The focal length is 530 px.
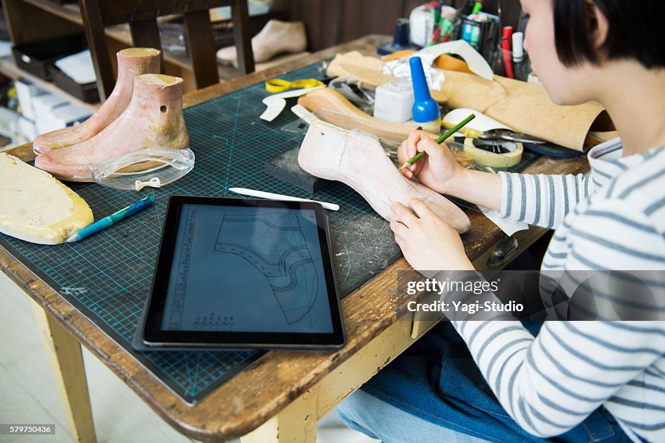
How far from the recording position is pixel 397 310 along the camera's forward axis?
2.25 feet

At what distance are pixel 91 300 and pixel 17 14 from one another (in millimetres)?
2307

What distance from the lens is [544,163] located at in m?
1.06

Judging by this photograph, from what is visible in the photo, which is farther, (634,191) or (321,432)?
(321,432)

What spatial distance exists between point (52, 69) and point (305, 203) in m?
1.94

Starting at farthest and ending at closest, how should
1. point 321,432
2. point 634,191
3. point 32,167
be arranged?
point 321,432, point 32,167, point 634,191

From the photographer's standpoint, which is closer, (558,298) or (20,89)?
(558,298)

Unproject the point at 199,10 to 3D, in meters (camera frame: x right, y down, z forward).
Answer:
(-0.37, -0.58, 1.47)

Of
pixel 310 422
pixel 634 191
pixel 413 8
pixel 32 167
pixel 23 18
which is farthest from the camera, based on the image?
pixel 23 18

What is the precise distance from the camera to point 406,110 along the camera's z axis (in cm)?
108

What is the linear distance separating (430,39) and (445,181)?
747mm

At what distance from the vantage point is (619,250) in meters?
0.52

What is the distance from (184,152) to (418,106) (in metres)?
0.46

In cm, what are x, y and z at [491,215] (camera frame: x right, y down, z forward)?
(27, -1, 91)

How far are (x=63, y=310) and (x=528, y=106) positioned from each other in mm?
954

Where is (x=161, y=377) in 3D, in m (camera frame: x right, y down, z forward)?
(-0.18, 0.17, 0.57)

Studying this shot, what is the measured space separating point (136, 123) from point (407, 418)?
679 mm

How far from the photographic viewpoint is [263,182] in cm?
94

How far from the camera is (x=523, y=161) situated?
42.1 inches

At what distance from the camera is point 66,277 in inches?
27.9

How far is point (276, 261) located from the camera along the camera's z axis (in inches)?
28.8

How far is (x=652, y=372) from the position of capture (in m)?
0.59

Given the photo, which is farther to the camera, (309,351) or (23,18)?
(23,18)
